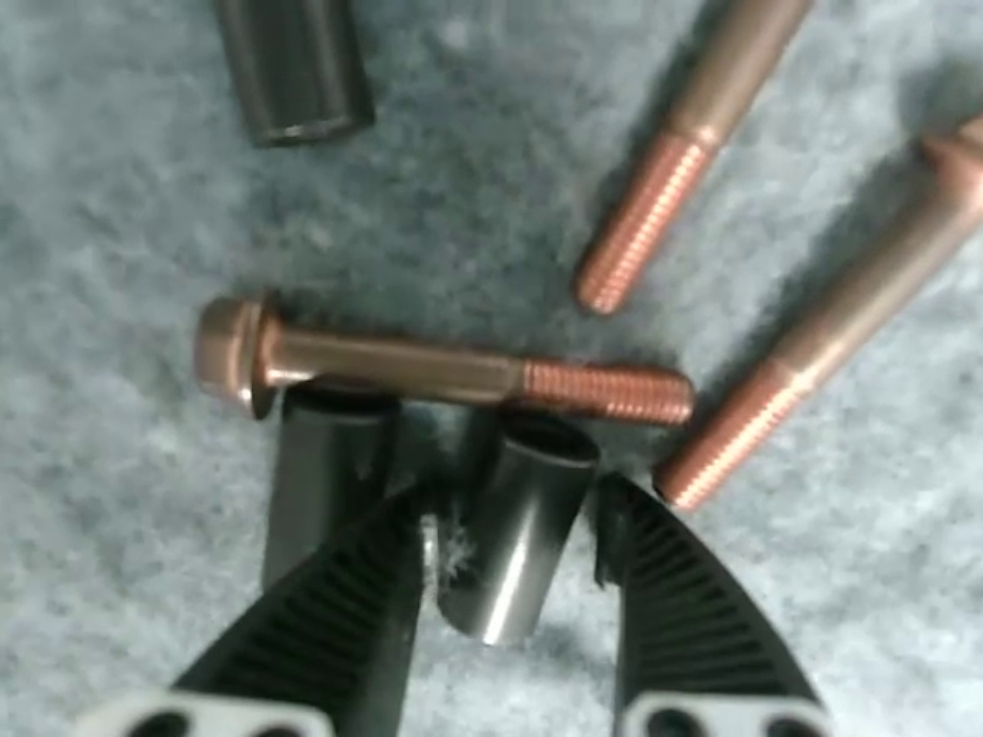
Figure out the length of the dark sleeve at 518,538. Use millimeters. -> ~37 millimeters
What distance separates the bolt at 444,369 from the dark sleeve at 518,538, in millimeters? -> ~28 millimeters
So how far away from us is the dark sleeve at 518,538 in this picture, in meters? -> ~0.104 meters
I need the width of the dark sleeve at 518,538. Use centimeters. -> ~1.6 centimeters
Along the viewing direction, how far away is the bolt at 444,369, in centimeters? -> ~10.2 centimeters
